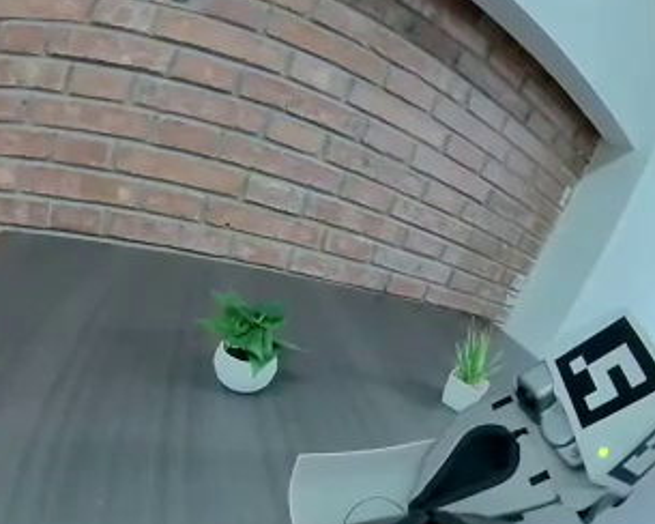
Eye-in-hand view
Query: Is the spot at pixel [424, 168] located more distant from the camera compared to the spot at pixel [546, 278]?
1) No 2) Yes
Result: 1)
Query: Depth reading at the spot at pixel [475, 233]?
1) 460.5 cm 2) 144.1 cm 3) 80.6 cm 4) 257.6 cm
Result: 3)
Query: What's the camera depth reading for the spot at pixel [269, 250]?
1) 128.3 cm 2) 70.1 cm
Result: 2)
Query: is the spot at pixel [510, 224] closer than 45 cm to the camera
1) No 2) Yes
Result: 1)
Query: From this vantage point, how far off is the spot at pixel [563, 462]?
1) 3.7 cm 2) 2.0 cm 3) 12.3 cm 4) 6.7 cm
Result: 3)
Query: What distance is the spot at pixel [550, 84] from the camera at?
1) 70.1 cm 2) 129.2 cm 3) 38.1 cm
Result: 1)
